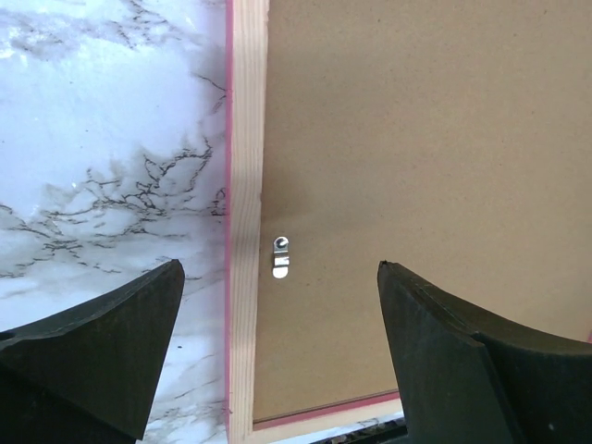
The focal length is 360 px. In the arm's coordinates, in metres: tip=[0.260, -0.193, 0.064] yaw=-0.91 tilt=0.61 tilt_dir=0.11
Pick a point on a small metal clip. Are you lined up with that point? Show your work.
Small metal clip: at (280, 244)
Spot straight below the gripper: (256, 233)
Offset right in the picture ~ 0.013 m
Offset up in the picture ~ -0.009 m
Picture right, in the arm's axes = (cos(yaw), sin(yaw)) = (cos(-0.91), sin(-0.91)) = (0.614, -0.790)
Picture up, in the arm's axes = (-sin(yaw), cos(yaw)) = (0.790, 0.614)
Move = offset right * picture right + offset up * picture up = 0.013 * (0.614, -0.790) + (-0.009) * (0.790, 0.614) = (0.001, -0.016) m
Goal = tip + move = (0.260, -0.193) + (0.001, -0.016) = (0.261, -0.209) m
Length of the move = sqrt(0.001**2 + (-0.016)**2) = 0.016 m
Lined up (within 0.02 m)? 0.016 < 0.02, so yes
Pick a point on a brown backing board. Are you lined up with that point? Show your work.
Brown backing board: at (428, 129)
Spot straight below the gripper: (256, 233)
Offset right in the picture ~ 0.101 m
Offset up in the picture ~ 0.050 m
Picture right, in the arm's axes = (cos(yaw), sin(yaw)) = (cos(-0.91), sin(-0.91)) = (0.614, -0.790)
Picture up, in the arm's axes = (-sin(yaw), cos(yaw)) = (0.790, 0.614)
Move = offset right * picture right + offset up * picture up = 0.101 * (0.614, -0.790) + 0.050 * (0.790, 0.614) = (0.102, -0.049) m
Goal = tip + move = (0.260, -0.193) + (0.102, -0.049) = (0.362, -0.242) m
Length of the move = sqrt(0.102**2 + (-0.049)**2) = 0.113 m
Lined up (within 0.02 m)? 0.113 >= 0.02, so no
